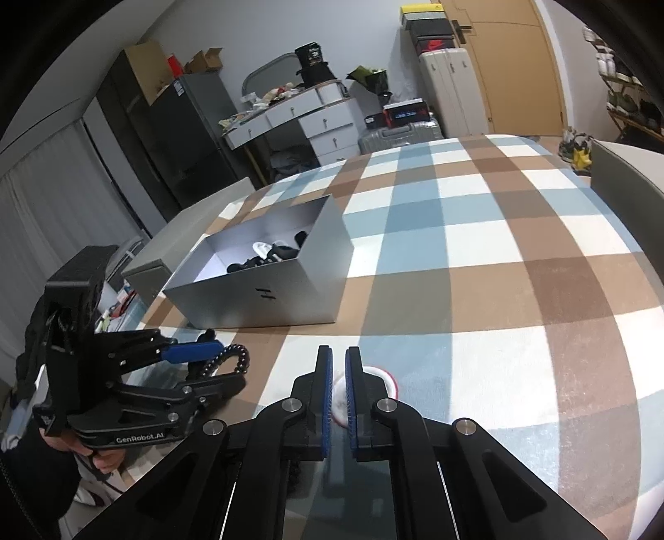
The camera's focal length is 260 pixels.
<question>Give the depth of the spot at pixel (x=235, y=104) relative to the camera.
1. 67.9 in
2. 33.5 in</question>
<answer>1.</answer>
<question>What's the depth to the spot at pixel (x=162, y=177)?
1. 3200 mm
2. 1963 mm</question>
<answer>2.</answer>
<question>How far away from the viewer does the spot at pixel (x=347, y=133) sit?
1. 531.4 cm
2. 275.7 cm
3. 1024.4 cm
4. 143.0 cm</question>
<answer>4.</answer>
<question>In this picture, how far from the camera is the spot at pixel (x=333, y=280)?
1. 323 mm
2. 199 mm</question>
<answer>2.</answer>
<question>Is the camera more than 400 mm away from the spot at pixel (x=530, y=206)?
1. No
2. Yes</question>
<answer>1.</answer>
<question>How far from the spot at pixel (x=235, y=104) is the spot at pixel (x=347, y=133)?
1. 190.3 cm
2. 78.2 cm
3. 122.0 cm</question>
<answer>3.</answer>
